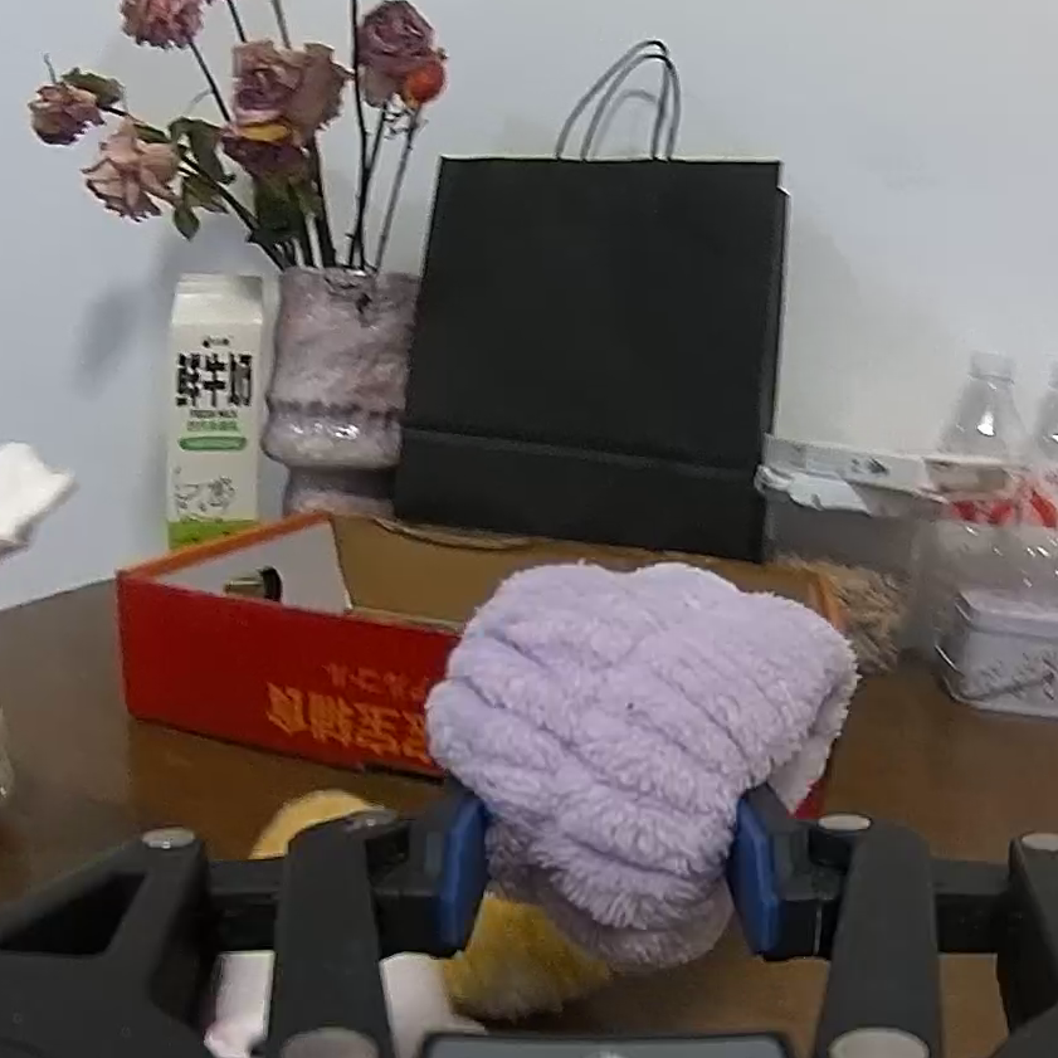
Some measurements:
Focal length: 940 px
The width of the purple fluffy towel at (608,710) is 4.7 cm.
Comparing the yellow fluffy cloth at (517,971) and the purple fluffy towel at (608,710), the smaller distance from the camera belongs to the purple fluffy towel.
